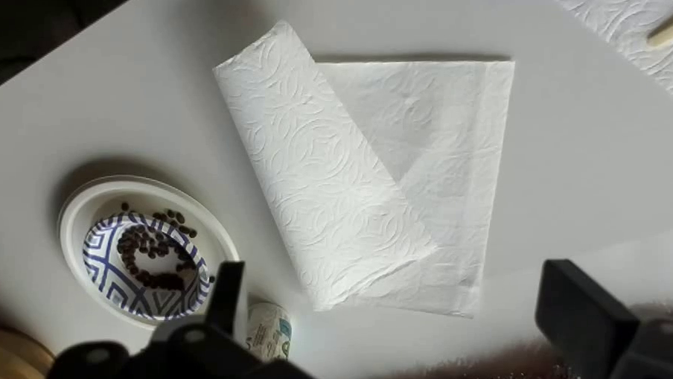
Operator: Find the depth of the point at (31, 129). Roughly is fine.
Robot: Its depth is about 56 cm.
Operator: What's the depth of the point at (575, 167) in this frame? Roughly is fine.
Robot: It's 51 cm away.
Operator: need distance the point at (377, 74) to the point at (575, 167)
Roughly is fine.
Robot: That's roughly 20 cm.
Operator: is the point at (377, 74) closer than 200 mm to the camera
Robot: No.
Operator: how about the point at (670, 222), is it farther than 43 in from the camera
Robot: No.
